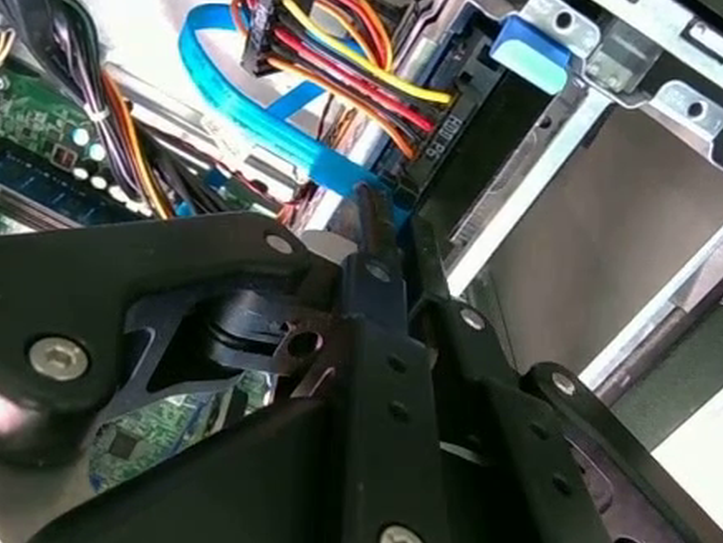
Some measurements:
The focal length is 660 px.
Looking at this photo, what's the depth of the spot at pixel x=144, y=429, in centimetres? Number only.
38.5
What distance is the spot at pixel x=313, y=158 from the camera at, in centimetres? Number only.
16.5
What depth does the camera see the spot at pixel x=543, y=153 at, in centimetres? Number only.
15.5
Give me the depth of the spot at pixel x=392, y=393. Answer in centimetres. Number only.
8.9
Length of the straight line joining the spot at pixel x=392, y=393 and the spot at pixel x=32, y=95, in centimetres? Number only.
27.5
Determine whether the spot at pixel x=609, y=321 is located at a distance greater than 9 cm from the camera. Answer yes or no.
yes
